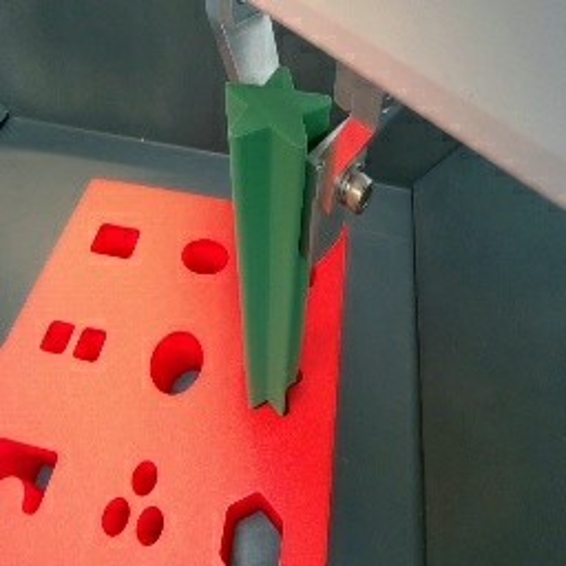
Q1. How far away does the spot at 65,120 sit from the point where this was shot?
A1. 414 mm.

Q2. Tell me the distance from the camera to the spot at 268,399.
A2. 212 mm.

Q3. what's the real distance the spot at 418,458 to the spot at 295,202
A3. 206 mm.

